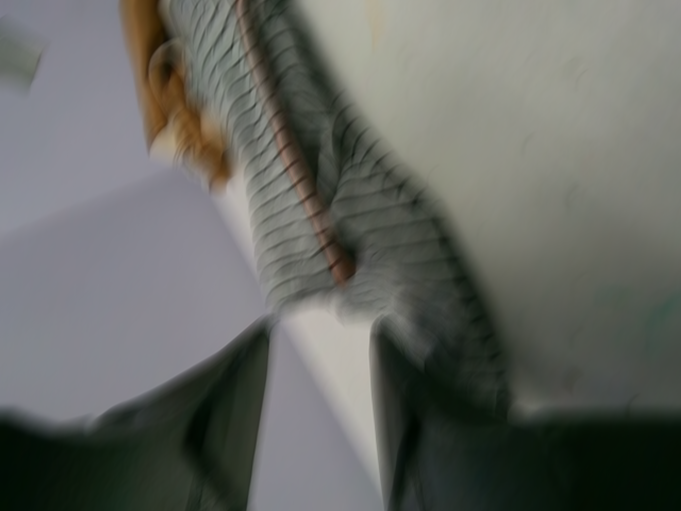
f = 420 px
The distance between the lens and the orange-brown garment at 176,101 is thirty-eight centimetres.
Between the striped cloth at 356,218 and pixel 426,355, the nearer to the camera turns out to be the striped cloth at 356,218.
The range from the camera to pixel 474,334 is thirteen centimetres.
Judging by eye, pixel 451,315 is thirteen centimetres from the camera.
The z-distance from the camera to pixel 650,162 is six centimetres.
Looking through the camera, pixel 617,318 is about eight centimetres away.
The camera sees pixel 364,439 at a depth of fifty centimetres.
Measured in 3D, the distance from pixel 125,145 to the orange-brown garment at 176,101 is forty-two centimetres.
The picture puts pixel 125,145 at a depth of seventy-two centimetres.
